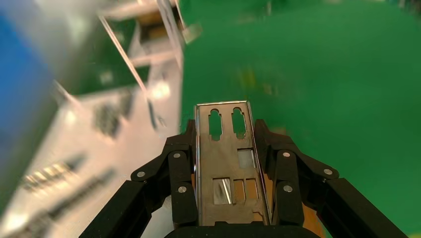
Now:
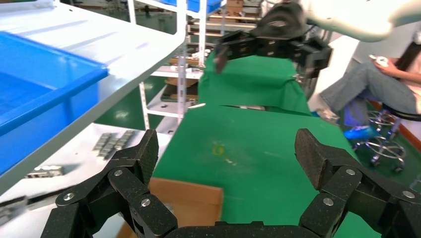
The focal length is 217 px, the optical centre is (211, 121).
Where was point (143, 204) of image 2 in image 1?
on the gripper
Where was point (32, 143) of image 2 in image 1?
out of view
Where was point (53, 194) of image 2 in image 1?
[75, 199]
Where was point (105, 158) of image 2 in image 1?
[113, 135]
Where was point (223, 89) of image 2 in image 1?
[211, 4]
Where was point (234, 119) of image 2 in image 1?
[249, 33]
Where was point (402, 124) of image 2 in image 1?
out of view
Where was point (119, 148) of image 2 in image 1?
[123, 116]
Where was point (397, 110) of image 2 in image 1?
out of view
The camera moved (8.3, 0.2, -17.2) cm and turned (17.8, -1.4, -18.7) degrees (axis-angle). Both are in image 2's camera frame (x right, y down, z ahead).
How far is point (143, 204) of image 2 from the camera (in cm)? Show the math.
In image 1: it moves with the camera, so can't triangulate
Estimated depth ≈ 8.4 cm
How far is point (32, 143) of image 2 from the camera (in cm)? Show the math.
In image 1: out of view, so can't triangulate
Estimated depth ≈ 24.2 cm
